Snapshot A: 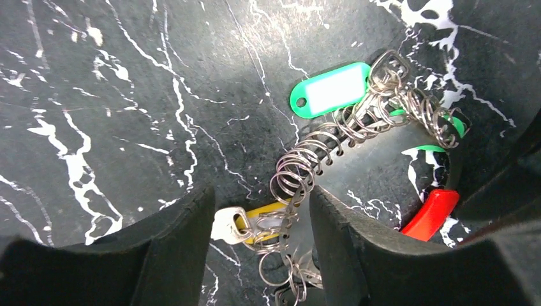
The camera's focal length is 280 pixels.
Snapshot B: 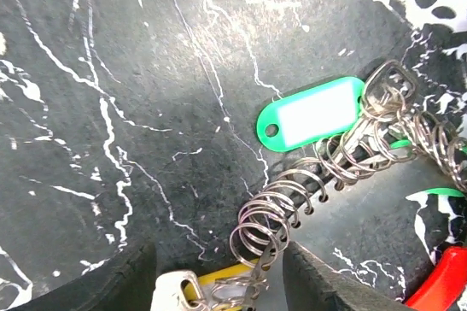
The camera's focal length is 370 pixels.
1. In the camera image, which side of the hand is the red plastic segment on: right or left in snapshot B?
Right
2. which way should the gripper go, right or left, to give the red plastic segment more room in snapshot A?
Left
